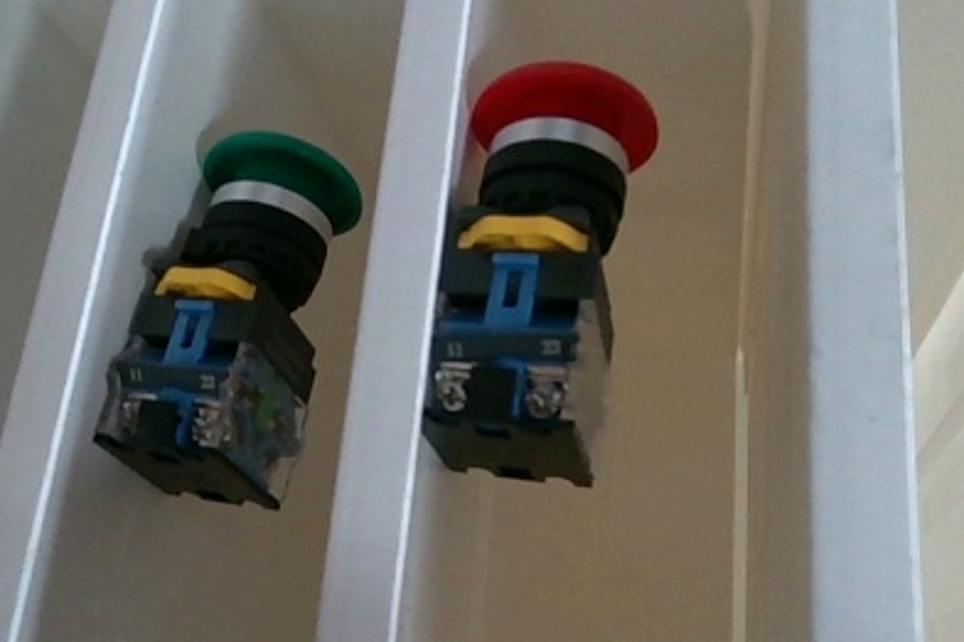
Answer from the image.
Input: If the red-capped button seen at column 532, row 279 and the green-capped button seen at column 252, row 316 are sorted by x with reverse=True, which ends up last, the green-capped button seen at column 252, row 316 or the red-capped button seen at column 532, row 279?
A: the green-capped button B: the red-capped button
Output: A
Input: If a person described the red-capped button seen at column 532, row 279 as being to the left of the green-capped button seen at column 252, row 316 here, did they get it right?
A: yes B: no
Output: B
